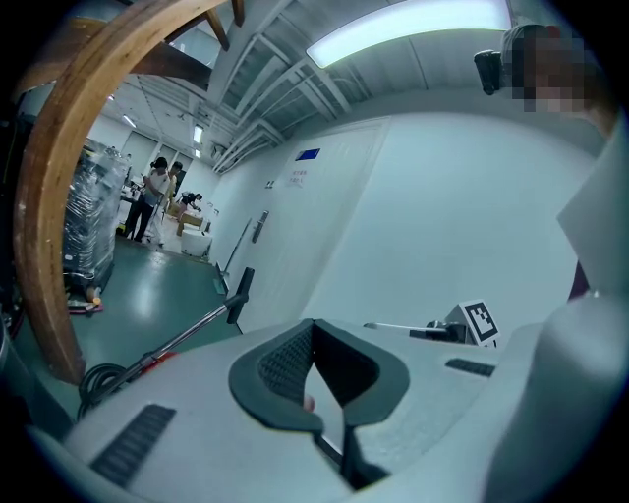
Q: Please tell me the depth of the wand at [187, 336] as seen from the camera.
A: 0.378 m
Q: Compare the depth of the spot at [390, 211] and the spot at [195, 139]; which is closer to the camera?
A: The spot at [390, 211]
Q: Calculate the distance from the spot at [444, 199] to the spot at [390, 211].
A: 0.269 m
Q: depth of the spot at [444, 199]
A: 0.539 m
Q: The spot at [377, 315] is it farther from camera than the spot at [353, 243]? True or false?
A: False
Q: nearer the camera? the spot at [190, 246] or the spot at [315, 156]
A: The spot at [315, 156]
